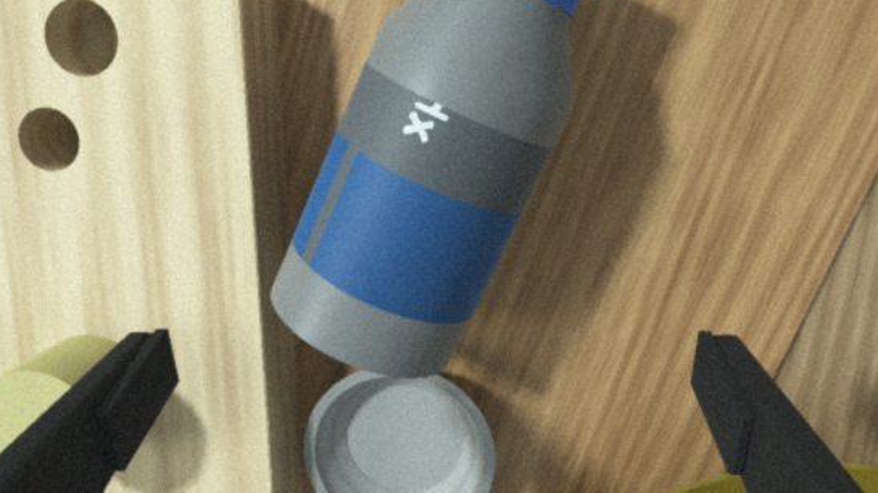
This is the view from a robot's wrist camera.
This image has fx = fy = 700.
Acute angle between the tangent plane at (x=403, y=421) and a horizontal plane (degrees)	0
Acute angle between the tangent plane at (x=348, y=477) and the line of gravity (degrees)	43
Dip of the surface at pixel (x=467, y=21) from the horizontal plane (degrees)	31
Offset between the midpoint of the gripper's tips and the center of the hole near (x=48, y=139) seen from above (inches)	4.3
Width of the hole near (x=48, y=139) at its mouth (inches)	0.6
